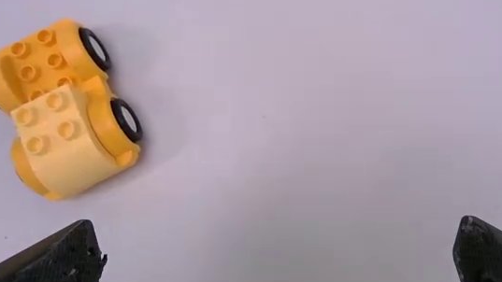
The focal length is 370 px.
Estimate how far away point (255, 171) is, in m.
0.214
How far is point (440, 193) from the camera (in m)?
0.210
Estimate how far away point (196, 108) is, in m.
0.222
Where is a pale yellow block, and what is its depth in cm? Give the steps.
Position in the image: (69, 161)
Opposite edges: (40, 96), (86, 188)
Span in the image = sqrt((86 - 40)**2 + (188 - 96)**2) = 103 px
True span ~ 5.3 cm
Depth = focal length * true span / span in the image = 370 * 5.3 / 103 = 19.0 cm
